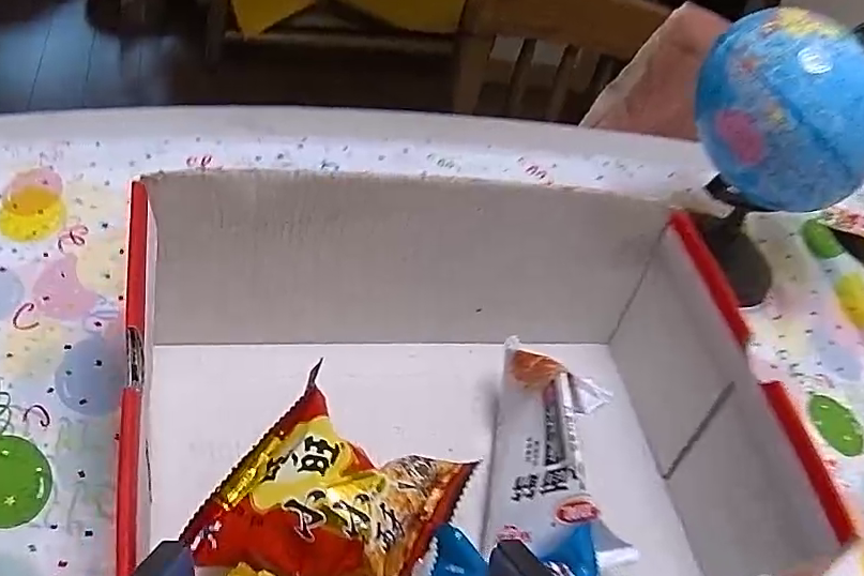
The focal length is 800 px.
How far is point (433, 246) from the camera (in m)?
0.397
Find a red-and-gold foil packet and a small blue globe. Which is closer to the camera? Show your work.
Red-and-gold foil packet: at (340, 525), depth ≈ 29.4 cm
Small blue globe: at (792, 100), depth ≈ 40.2 cm
Depths: 29.4 < 40.2
Answer: red-and-gold foil packet
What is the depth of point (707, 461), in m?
0.371
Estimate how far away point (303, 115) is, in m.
0.591
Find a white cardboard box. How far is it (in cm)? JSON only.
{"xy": [257, 274], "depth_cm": 39.1}
